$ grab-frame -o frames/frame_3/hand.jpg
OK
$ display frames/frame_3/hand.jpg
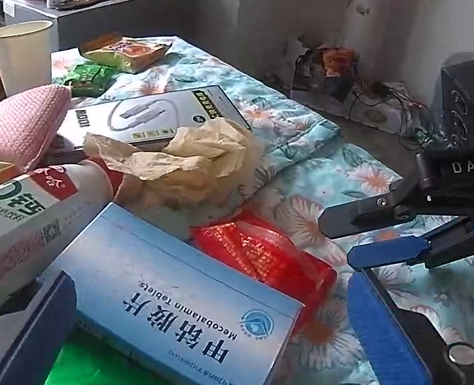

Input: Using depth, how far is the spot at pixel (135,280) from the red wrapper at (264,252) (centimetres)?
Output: 8.0 cm.
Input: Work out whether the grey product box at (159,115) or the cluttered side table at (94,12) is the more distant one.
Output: The cluttered side table.
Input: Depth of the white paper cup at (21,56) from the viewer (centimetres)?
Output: 34.6 cm.
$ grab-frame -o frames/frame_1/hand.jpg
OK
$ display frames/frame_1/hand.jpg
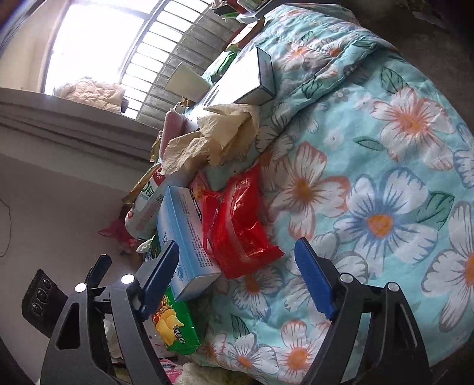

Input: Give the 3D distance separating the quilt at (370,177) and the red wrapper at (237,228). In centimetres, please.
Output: 11.0 cm.
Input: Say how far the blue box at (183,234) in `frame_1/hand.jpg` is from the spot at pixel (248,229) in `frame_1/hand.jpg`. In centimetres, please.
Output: 7.1 cm.
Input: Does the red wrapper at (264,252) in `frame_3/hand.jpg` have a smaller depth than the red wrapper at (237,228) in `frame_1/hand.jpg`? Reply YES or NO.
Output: NO.
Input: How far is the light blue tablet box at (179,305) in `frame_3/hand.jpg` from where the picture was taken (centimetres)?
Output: 20.0 cm.
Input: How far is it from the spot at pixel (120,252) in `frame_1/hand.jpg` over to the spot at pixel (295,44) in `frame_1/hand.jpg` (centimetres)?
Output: 170.8 cm.
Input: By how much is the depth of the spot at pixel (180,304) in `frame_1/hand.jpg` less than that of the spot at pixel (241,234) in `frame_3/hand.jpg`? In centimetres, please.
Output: 6.3 cm.
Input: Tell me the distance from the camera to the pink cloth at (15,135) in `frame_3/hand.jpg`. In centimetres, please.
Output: 25.8 cm.
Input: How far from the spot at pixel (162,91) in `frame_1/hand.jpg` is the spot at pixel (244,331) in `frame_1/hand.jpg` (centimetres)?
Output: 247.7 cm.
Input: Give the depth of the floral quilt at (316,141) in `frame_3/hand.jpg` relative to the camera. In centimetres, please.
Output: 41.2 cm.
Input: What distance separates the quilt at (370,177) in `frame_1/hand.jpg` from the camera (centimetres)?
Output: 9.4 cm.
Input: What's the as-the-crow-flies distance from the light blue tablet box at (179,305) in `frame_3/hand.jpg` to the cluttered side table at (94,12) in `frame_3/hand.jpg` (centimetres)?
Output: 102.6 cm.
